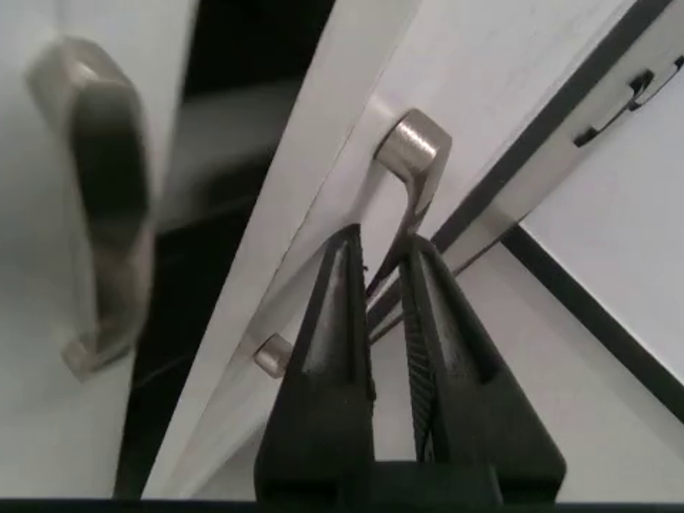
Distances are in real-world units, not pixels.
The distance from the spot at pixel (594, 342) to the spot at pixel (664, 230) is 0.285 m.
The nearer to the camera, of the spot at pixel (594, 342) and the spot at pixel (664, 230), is the spot at pixel (664, 230).
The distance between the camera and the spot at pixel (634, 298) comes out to 0.904 m.
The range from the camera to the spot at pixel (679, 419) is 0.932 m.
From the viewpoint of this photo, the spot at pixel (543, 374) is 0.900 m away.
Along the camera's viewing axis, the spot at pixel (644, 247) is 0.856 m out.
